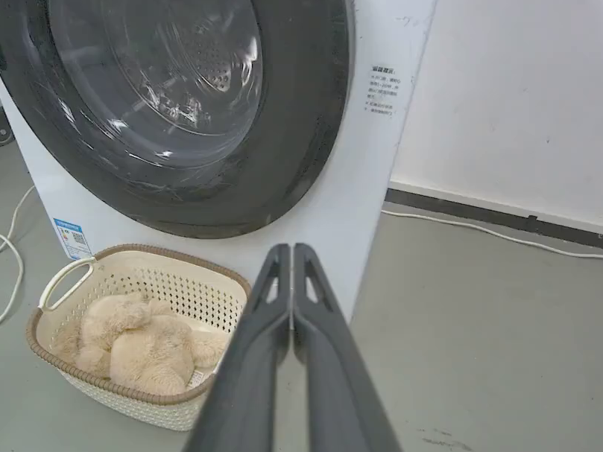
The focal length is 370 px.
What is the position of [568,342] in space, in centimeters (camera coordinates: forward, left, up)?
(73.3, -52.7, -23.0)

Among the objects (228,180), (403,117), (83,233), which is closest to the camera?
(403,117)

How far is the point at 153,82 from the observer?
0.510m

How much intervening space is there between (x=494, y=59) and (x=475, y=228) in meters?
0.422

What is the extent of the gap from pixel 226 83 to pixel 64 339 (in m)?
0.450

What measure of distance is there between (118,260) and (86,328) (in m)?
0.125

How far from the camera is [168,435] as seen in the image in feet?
1.751

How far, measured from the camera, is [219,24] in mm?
428

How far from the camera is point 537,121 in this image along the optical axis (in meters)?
0.847

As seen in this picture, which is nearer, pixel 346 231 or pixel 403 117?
pixel 403 117

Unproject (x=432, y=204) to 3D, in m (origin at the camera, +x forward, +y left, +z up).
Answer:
(1.039, -0.363, 0.062)

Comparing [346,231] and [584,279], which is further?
[584,279]

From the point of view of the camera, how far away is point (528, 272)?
88.6cm

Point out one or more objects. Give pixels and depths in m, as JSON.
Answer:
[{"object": "door", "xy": [315, 80], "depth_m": 0.353}]

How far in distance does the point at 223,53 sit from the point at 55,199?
1.433 ft

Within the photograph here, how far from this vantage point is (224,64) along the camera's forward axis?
1.506ft

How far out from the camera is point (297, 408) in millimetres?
571

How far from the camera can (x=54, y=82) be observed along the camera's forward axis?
0.480 m
